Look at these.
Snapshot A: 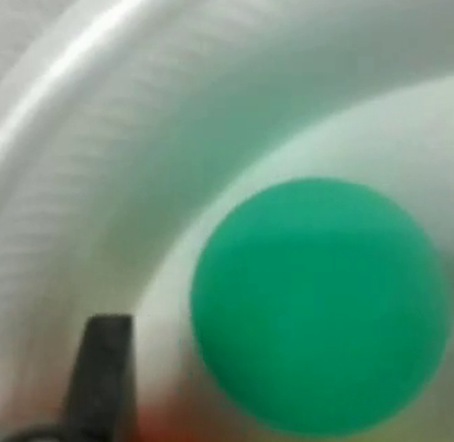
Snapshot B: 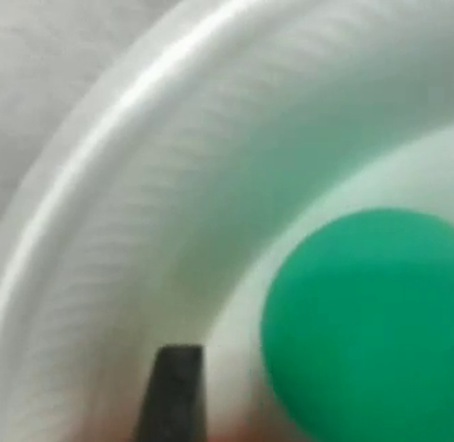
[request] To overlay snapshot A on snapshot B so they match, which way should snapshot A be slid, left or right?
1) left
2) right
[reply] 2) right
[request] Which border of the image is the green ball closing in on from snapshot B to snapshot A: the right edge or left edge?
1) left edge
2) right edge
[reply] 1) left edge
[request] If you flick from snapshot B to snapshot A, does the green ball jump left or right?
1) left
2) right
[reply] 1) left
